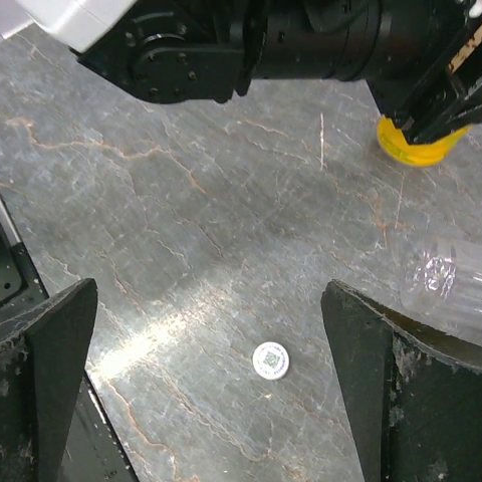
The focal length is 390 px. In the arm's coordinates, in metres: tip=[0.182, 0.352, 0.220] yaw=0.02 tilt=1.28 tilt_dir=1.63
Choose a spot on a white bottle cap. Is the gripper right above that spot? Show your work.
White bottle cap: pixel (270, 358)
Going straight down, the gripper lands at: (241, 353)
Offset right in the picture: about 0.024 m
Offset up in the picture: about -0.006 m
Picture right, in the arm's axes = (cos(yaw), sin(yaw)) = (cos(0.02), sin(0.02)) = (1.000, 0.020)
Picture up, in the arm's axes = (-sin(yaw), cos(yaw)) = (-0.020, 1.000)
Move = offset right * picture right + offset up * picture up = 0.024 * (1.000, 0.020) + (-0.006) * (-0.020, 1.000) = (0.024, -0.006) m
Target = tip + move = (0.182, 0.352) + (0.024, -0.006) = (0.206, 0.346) m
Length of the move = sqrt(0.024^2 + (-0.006)^2) = 0.025 m
Lined up (within 0.02 m)? 0.025 >= 0.02, so no
